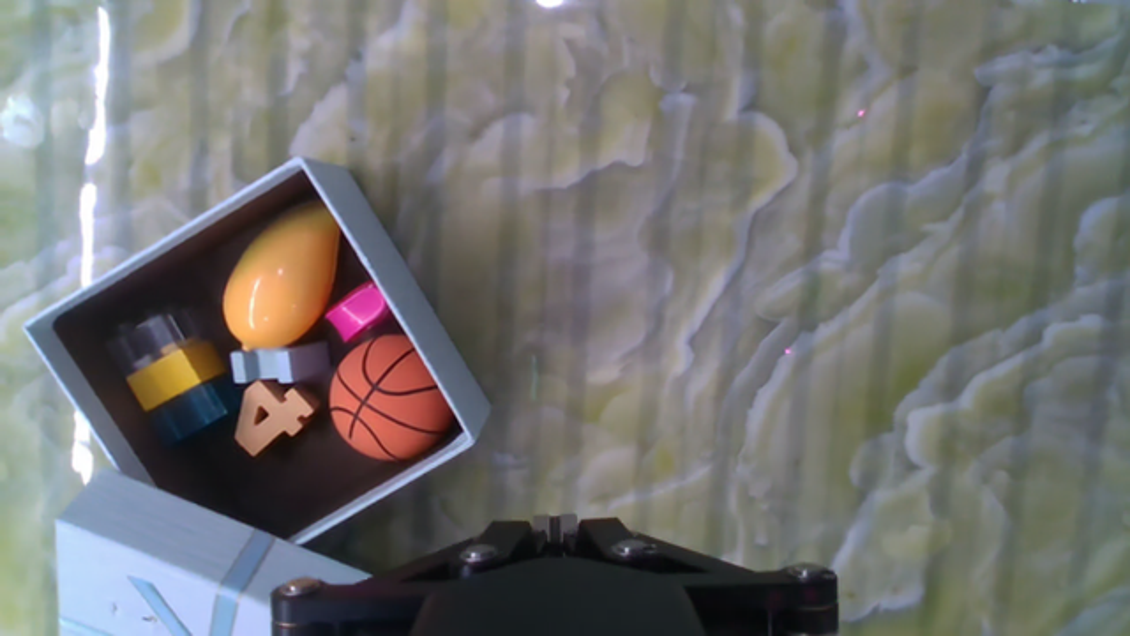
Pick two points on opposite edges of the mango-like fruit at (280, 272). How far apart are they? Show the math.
Physical span ≈ 4.8 cm
Edges: (252, 241), (320, 317)
Span in pixels = √((320 - 252)² + (317 - 241)²) = 102 px
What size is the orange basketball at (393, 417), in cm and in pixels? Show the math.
Physical span ≈ 5.8 cm
Edges: (352, 349), (416, 455)
Span in pixels = √((416 - 352)² + (455 - 349)²) = 124 px
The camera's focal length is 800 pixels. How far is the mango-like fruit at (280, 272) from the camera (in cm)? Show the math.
Depth = focal length · physical span / span in pixels = 800 · 4.8 / 102 = 37.6 cm
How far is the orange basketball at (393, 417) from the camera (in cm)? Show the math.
Depth = focal length · physical span / span in pixels = 800 · 5.8 / 124 = 37.4 cm
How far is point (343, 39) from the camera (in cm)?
40.2
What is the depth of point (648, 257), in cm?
41.5
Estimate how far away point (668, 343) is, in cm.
42.1
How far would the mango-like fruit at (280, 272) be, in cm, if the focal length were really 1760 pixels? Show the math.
Depth = focal length · physical span / span in pixels = 1760 · 4.8 / 102 = 82.8 cm
